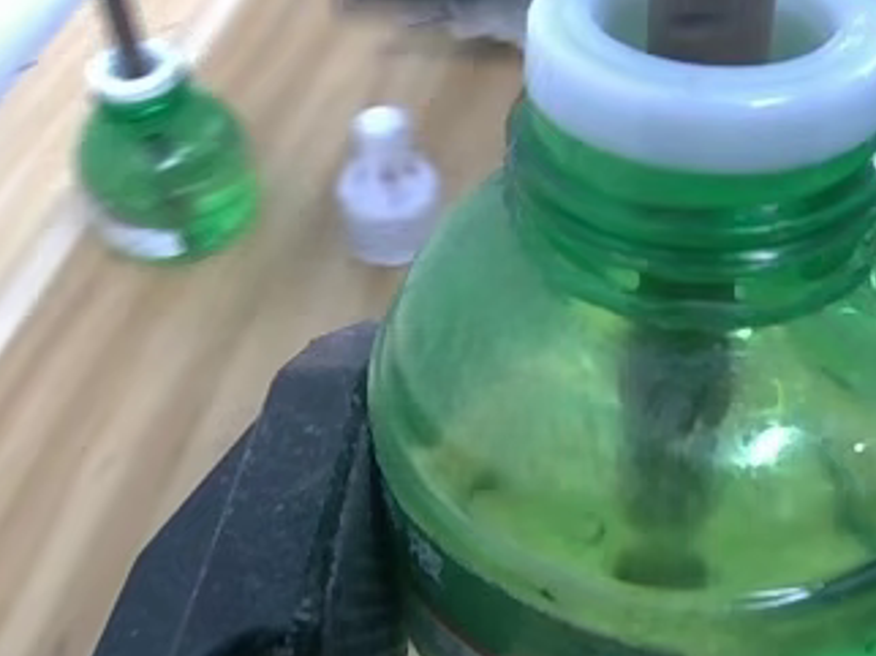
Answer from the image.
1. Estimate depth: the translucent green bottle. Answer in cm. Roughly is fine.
6
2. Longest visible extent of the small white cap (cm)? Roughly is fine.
4
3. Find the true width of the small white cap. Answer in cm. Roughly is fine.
3
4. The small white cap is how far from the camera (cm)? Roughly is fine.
27
